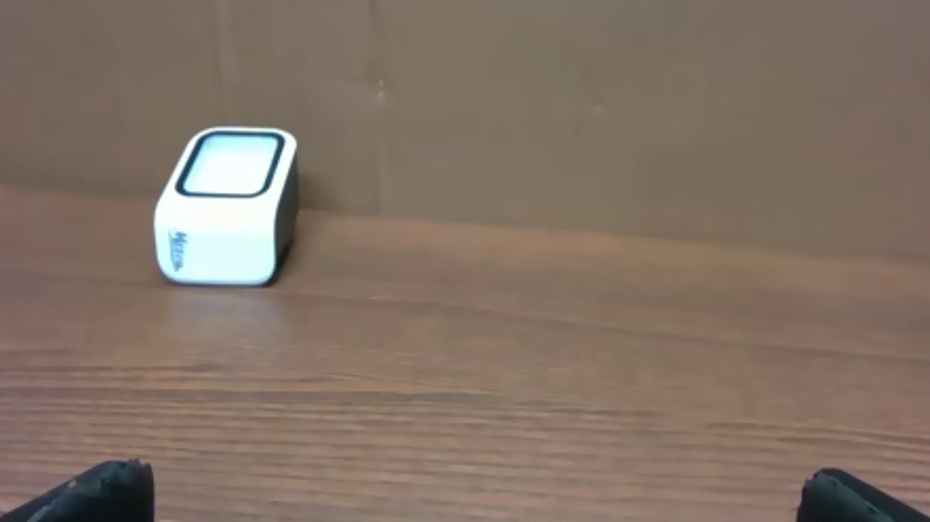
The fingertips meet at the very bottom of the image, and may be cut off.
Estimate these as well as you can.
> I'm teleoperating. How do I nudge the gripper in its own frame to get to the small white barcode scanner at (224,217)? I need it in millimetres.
183 millimeters to the left / 112 millimeters down / 385 millimeters forward
